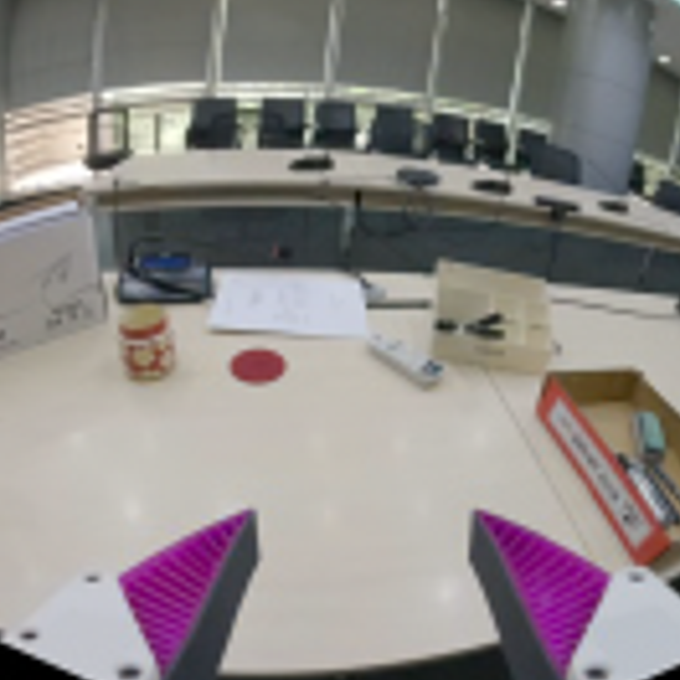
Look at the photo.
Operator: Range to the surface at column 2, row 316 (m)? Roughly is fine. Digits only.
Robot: 0.62
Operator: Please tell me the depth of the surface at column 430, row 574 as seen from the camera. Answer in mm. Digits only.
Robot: 422
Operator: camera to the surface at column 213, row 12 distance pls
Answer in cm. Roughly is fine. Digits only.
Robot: 384
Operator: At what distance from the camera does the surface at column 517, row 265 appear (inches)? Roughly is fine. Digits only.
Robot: 106
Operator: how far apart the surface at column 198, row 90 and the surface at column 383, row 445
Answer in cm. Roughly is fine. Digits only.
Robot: 506
